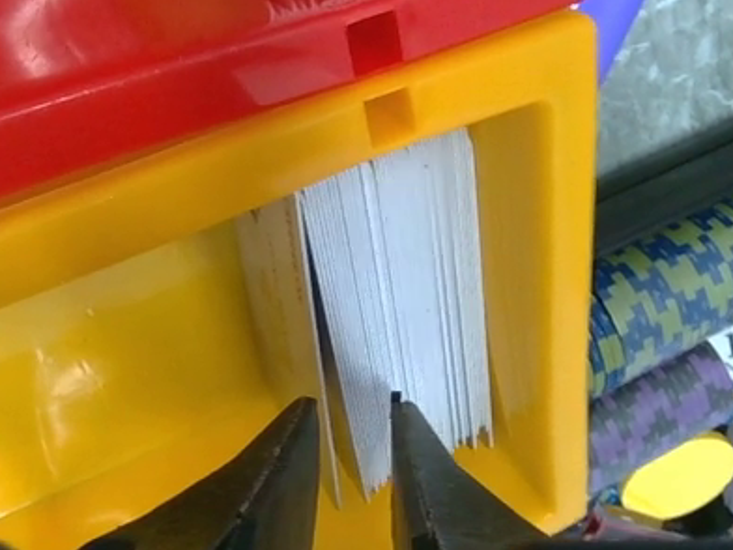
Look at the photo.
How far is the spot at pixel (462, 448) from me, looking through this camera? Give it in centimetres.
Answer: Looks like 17.8 cm.
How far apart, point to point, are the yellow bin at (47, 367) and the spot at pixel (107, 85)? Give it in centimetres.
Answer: My estimate is 11.7 cm.
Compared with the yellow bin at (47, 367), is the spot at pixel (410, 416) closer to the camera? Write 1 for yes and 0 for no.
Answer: 1
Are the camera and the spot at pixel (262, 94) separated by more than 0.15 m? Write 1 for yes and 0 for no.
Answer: 0
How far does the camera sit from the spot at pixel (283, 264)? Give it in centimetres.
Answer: Estimated at 14.4 cm.
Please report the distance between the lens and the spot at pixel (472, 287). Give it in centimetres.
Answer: Somewhere near 15.1 cm.
